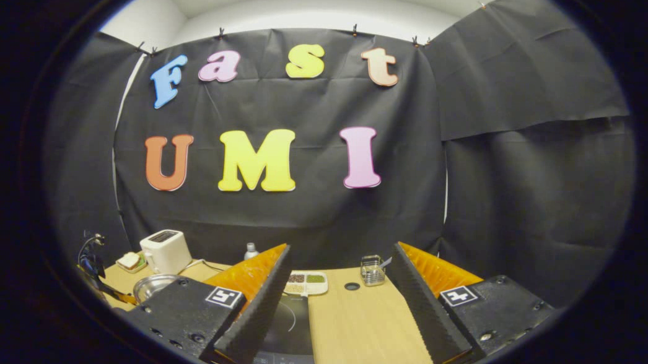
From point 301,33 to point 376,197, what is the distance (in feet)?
3.793

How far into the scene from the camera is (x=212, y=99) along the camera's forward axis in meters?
0.829

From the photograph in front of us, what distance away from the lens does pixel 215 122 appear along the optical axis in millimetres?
841

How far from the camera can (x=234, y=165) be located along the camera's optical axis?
0.864 metres

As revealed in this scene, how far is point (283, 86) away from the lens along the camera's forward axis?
34.81 inches

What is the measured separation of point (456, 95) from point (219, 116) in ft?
3.828

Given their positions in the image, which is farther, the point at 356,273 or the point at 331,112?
the point at 331,112

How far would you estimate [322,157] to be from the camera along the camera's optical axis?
2.937 feet

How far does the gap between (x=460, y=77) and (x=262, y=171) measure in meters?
1.081

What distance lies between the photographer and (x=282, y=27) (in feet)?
2.947

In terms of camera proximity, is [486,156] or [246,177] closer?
[486,156]

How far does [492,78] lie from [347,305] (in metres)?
1.089

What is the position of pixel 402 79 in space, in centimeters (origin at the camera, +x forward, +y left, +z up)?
(89.0, -42.1, 62.8)

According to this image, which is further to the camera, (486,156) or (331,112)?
(331,112)

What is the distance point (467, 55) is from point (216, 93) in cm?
127.8

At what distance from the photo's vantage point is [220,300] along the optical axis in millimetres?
64

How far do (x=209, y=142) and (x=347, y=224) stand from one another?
0.798m

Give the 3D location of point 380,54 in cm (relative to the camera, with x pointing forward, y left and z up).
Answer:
(91.2, -31.5, 84.7)

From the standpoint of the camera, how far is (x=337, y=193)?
879mm

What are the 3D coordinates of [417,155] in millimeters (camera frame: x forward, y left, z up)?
(883, -448, 140)

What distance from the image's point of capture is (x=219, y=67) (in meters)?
0.823
